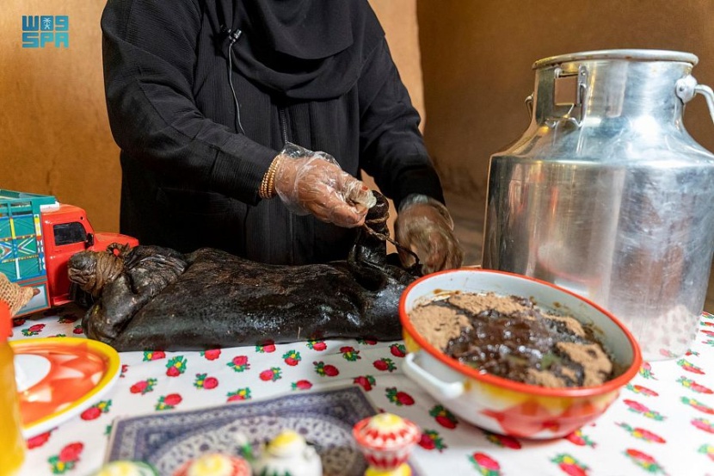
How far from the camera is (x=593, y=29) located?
1.55m

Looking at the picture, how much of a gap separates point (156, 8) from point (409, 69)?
1.84 metres

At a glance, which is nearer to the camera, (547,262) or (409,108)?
(547,262)

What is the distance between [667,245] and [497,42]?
1.57m

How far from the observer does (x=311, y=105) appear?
1275mm

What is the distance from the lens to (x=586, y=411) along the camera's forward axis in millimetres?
496

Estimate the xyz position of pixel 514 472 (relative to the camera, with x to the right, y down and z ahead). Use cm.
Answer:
(18, 27, 52)

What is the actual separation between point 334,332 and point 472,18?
1931 millimetres

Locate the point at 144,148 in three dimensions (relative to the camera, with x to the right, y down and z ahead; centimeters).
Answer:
(-48, -20, 102)

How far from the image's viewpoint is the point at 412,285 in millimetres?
728

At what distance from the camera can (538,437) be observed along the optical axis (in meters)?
0.54

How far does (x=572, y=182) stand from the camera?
0.75 metres

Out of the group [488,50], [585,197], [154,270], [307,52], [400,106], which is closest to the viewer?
[585,197]

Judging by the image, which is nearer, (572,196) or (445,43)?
(572,196)

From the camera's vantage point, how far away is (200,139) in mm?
993

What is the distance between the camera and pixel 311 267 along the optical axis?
3.28ft

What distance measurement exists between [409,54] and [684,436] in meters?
2.43

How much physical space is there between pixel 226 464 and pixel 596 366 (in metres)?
0.45

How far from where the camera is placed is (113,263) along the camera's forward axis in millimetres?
887

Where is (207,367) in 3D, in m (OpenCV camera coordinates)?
(-0.24, 0.21, 0.73)

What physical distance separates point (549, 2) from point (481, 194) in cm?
86

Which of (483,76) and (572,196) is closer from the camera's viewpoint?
(572,196)

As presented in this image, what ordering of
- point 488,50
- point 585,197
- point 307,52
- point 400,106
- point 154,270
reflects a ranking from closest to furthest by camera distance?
1. point 585,197
2. point 154,270
3. point 307,52
4. point 400,106
5. point 488,50
